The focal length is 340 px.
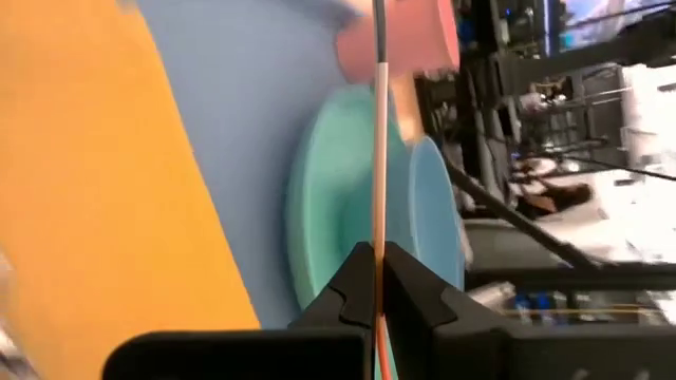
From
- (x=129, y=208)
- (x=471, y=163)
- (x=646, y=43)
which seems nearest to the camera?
(x=129, y=208)

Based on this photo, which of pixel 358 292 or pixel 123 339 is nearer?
pixel 358 292

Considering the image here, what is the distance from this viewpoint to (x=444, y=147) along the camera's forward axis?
2.154 feet

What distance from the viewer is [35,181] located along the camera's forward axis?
0.122m

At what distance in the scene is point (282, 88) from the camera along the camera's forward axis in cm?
26.0

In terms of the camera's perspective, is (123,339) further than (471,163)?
No

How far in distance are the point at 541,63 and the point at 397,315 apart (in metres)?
0.627

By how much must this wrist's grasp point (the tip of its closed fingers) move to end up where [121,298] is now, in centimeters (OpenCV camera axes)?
(-10.1, 2.4, 3.0)

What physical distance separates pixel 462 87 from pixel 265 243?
0.530m

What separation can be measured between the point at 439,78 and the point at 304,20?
40.7 centimetres

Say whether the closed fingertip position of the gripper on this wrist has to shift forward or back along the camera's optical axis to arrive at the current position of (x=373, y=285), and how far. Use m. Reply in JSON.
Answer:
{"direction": "back", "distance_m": 0.034}

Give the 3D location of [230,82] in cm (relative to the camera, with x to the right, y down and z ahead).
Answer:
(-6.9, -6.9, 21.3)

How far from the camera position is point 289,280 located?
0.784ft

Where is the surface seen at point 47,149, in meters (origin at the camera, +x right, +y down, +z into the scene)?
(-0.109, -0.016, 0.125)

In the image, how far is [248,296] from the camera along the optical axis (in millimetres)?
204

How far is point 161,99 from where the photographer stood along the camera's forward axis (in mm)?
169

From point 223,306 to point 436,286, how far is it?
14.5cm

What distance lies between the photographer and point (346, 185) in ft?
1.014

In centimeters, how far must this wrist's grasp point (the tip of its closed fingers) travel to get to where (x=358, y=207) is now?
16.5

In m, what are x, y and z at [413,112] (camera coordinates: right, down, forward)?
(0.125, -0.140, 0.587)

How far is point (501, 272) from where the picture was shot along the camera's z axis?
0.641 metres

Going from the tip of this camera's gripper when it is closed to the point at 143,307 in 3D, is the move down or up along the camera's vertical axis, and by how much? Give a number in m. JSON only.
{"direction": "down", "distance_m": 0.030}

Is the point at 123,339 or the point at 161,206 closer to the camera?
the point at 123,339

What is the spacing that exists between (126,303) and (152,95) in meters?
0.096

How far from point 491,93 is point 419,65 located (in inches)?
12.87

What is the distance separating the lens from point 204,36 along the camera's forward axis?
199mm

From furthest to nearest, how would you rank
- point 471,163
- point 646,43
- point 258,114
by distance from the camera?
1. point 471,163
2. point 646,43
3. point 258,114
